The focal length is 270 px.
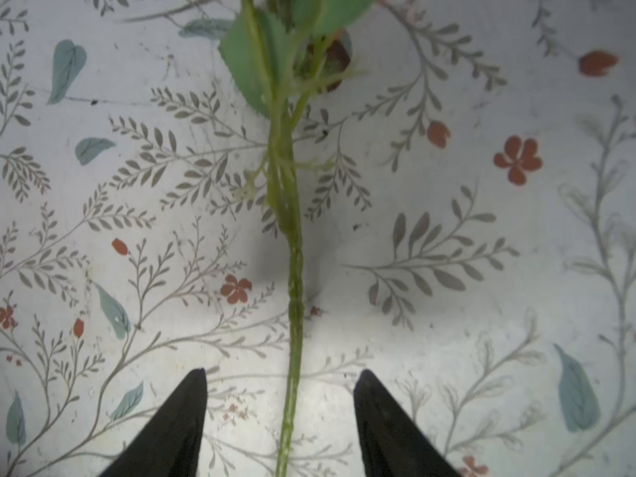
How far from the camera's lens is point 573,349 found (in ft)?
0.40

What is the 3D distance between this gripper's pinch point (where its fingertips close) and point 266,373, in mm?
38

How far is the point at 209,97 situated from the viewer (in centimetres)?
11.6

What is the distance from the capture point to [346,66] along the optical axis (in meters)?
0.11

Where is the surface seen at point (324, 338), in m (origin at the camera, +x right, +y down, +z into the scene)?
(0.002, 0.043, 0.126)

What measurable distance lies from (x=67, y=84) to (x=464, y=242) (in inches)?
7.82

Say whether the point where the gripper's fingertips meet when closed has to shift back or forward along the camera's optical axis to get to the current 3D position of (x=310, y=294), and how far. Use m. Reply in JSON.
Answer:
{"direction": "forward", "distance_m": 0.029}

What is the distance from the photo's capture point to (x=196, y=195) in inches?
4.74

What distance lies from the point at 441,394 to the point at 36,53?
247mm

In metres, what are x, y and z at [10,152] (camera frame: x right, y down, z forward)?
(-0.164, -0.043, 0.120)

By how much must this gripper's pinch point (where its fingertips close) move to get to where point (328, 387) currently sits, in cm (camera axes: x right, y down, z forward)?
(1.8, 1.7, 3.3)

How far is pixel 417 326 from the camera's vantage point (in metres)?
0.12

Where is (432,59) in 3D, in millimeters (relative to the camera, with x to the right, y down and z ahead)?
(45, -67, 113)

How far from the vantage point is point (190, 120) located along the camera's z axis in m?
0.12

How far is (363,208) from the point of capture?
119 millimetres

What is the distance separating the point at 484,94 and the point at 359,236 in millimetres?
71

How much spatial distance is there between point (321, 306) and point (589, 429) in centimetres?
11.5

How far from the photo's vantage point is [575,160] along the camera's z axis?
0.380ft

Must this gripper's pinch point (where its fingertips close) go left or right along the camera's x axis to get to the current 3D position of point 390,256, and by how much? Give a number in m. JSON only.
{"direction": "right", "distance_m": 0.045}

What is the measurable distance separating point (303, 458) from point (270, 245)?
9.9 centimetres

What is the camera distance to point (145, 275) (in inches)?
4.91

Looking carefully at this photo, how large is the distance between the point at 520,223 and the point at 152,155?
163mm
